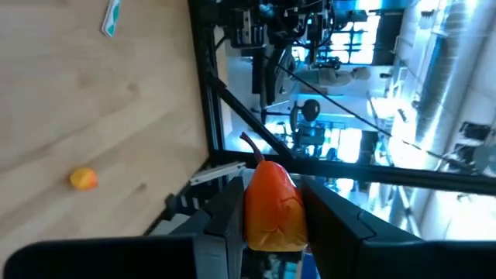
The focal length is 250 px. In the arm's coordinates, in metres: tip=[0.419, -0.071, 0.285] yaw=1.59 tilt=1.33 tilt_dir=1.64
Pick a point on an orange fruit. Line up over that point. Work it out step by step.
Orange fruit: pixel (273, 205)
Spot straight below the gripper: left of the image
Gap right in the image ≈ -0.019 m (as if seen from straight overhead; perspective puts the point's pixel right of the landing spot)
Gap up in the image ≈ 0.001 m
Image right, in the arm's axes = (cos(yaw), sin(yaw)) = (cos(1.59), sin(1.59)) = (-0.019, 1.000)
Image up, in the arm's axes = (-sin(yaw), cos(yaw)) = (-1.000, -0.019)
Move = gap right × image right + gap up × image up = -0.019 × (-0.019, 1.000) + 0.001 × (-1.000, -0.019) = (-0.001, -0.019) m
Goal = tip + move = (0.419, -0.071) + (-0.001, -0.019) = (0.418, -0.090) m
Distance to move = √((-0.001)² + (-0.019)²) = 0.019 m
Lined up to begin with (within 0.02 m)? 0.019 < 0.02, so yes
